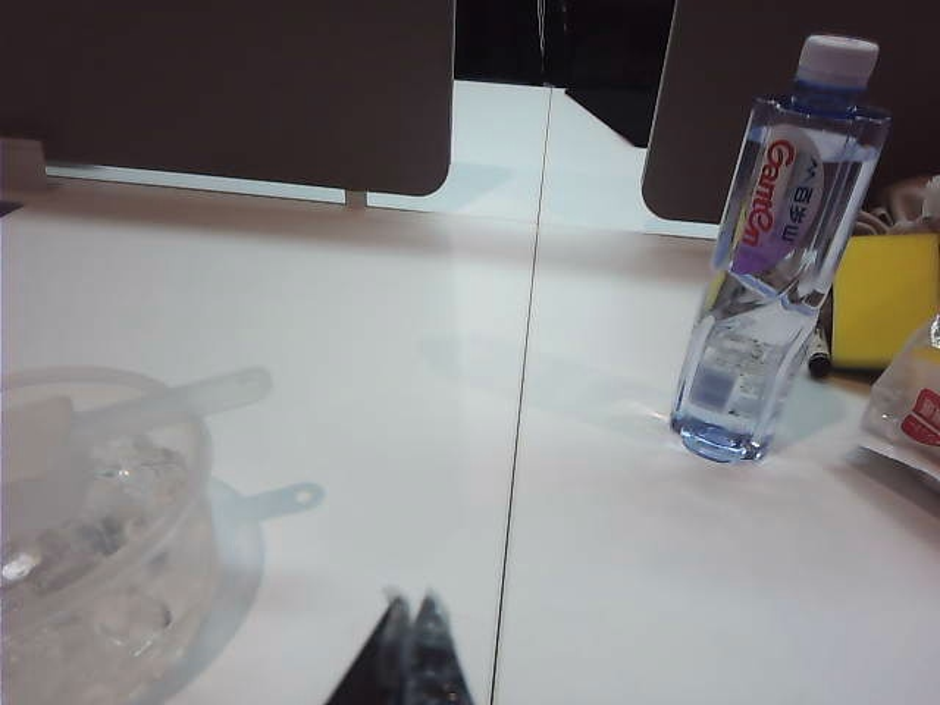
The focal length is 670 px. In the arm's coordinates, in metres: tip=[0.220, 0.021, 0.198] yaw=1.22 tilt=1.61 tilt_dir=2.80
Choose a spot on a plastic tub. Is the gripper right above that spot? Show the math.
Plastic tub: pixel (87, 530)
Spot straight below the gripper: below the picture
Gap right in the picture ≈ -0.162 m
Gap up in the picture ≈ 0.155 m
Picture right, in the arm's axes = (cos(yaw), sin(yaw)) = (cos(1.22), sin(1.22)) = (0.344, 0.939)
Picture up, in the arm's axes = (-sin(yaw), cos(yaw)) = (-0.939, 0.344)
Move = gap right × picture right + gap up × picture up = -0.162 × (0.344, 0.939) + 0.155 × (-0.939, 0.344) = (-0.201, -0.099) m
Goal = tip + move = (0.220, 0.021) + (-0.201, -0.099) = (0.019, -0.078) m
Distance to move = √((-0.201)² + (-0.099)²) = 0.224 m
Lined up (within 0.02 m)? 0.224 ≥ 0.02, so no
